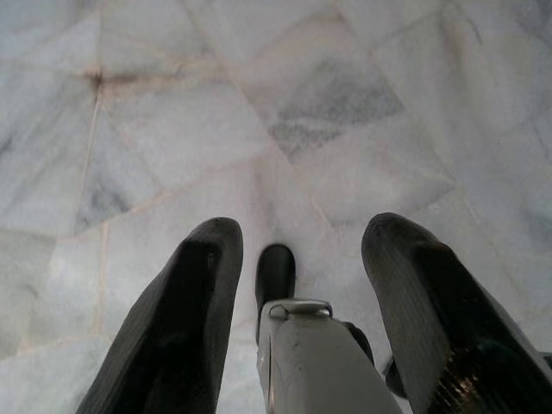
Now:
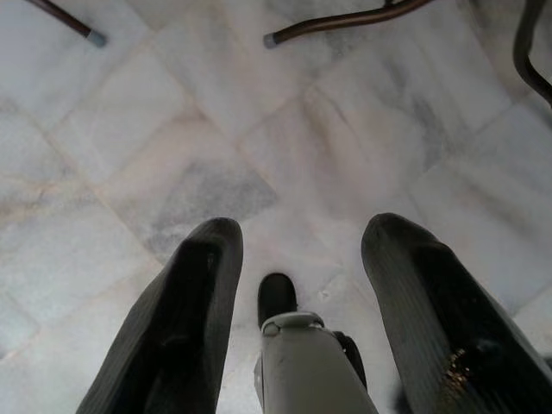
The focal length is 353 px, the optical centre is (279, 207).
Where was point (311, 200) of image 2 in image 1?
[435, 115]
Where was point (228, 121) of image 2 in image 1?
[365, 25]
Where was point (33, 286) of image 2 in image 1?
[161, 152]
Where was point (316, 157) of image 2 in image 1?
[445, 74]
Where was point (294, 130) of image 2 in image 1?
[428, 45]
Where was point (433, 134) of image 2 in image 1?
out of view
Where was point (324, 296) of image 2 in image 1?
[434, 209]
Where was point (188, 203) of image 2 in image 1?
[316, 98]
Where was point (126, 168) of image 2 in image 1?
[261, 56]
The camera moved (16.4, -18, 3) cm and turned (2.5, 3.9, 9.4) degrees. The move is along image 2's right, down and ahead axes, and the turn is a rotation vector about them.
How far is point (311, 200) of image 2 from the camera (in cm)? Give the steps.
Same point in image 1: (435, 115)
Lens distortion: small
Corrected for the turn = (435, 115) rotated by (-2.5, -3.9, -9.4) degrees = (391, 112)
Disparity in y = 112 - 200 = -88 px
Pixels from centre = 112 - 207 = -95 px
Depth = (focal length · move down - pixels from centre · move ahead) / disparity = (353 · (-18) - (-95) · 3) / (-88) = (-6354 - (-285)) / (-88) = -6069 / (-88) = 69.0 cm
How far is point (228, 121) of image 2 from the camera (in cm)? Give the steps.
Same point in image 1: (365, 25)
Lens distortion: small
Corrected for the turn = (365, 25) rotated by (-2.5, -3.9, -9.4) degrees = (310, 37)
Disparity in y = 37 - 121 = -84 px
Pixels from centre = 37 - 207 = -170 px
Depth = (focal length · move down - pixels from centre · move ahead) / disparity = (353 · (-18) - (-170) · 3) / (-84) = (-6354 - (-510)) / (-84) = -5844 / (-84) = 69.6 cm
